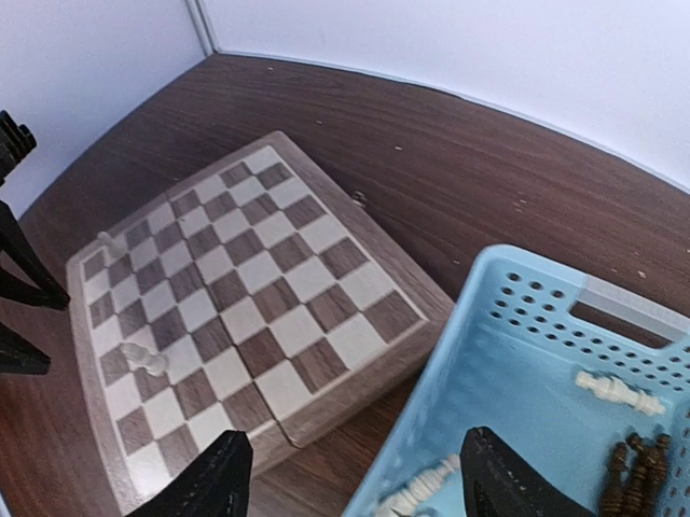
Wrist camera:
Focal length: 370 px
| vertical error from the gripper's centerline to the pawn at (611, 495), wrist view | Down by 12.2 centimeters |
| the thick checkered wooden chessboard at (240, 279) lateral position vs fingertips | Left by 8.8 centimeters |
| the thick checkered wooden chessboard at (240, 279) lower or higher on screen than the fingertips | Higher |
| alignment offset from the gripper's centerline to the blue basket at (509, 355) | Right by 11.3 centimeters, down by 7.6 centimeters |
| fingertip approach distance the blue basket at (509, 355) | 13.0 centimeters |
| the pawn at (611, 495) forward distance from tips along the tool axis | 2.2 centimeters |
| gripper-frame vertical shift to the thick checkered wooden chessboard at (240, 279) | Down by 4.2 centimeters |
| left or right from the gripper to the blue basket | Right |
